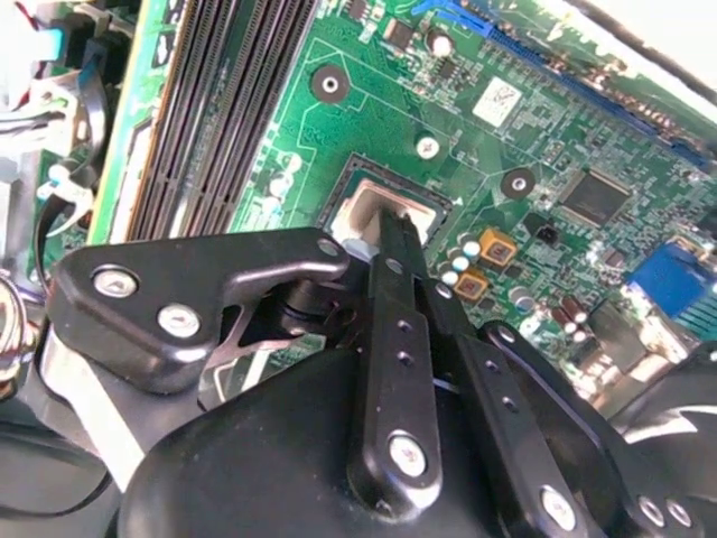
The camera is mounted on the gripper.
Calculate the distance from the small tan-grey square cpu near 361,212 to point 681,270. Answer in a sentence.
Answer: The distance of the small tan-grey square cpu near 361,212 from point 681,270 is about 4.8 in.
is point 686,371 behind point 525,239 depth-wise
Answer: Nope
For the log: distance between point 163,373 and point 52,148? Tell me briefly.
Answer: Going straight from point 163,373 to point 52,148 covers 3.9 in.
How far is the small tan-grey square cpu near 361,212 from where the picture was taken? Answer in a sentence.
Answer: As far as I can tell, the small tan-grey square cpu near 361,212 is 6.3 in from the camera.
which one closer to camera, point 163,373 or point 407,34? Answer in a sentence.
Answer: Between point 163,373 and point 407,34, the one that comes first in depth is point 163,373.
Where along the depth axis is point 681,270, counting from the camera? Answer in a sentence.
Answer: As far as I can tell, point 681,270 is 6.4 in from the camera.
Depth of point 52,148 from the viewer? Tell me briefly.
Answer: The image puts point 52,148 at a depth of 5.1 in.
